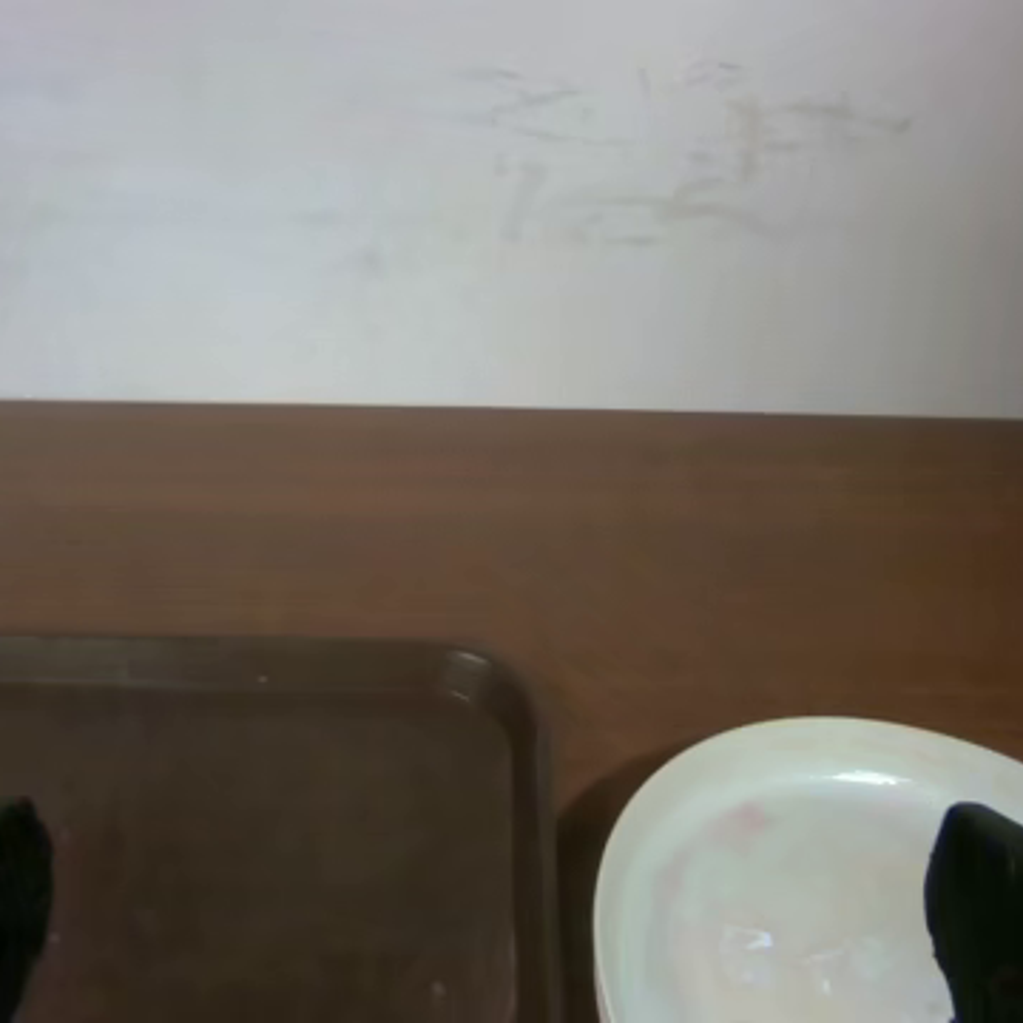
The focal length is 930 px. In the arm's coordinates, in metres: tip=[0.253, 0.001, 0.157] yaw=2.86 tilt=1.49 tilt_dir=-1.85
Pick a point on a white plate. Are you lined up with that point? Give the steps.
White plate: at (760, 924)
Spot straight below the gripper: below the image
Error right in the image ≈ 0.084 m
Error up in the image ≈ 0.118 m
Image right, in the arm's axes = (cos(yaw), sin(yaw)) = (cos(2.86), sin(2.86)) = (-0.961, 0.278)
Image up, in the arm's axes = (-sin(yaw), cos(yaw)) = (-0.278, -0.961)
Move = error right · image right + error up · image up = 0.084 · (-0.961, 0.278) + 0.118 · (-0.278, -0.961) = (-0.114, -0.090) m
Target = tip + move = (0.253, 0.001) + (-0.114, -0.090) = (0.139, -0.089) m
Length of the move = √((-0.114)² + (-0.090)²) = 0.145 m
Lined up (within 0.02 m)? 0.145 ≥ 0.02, so no
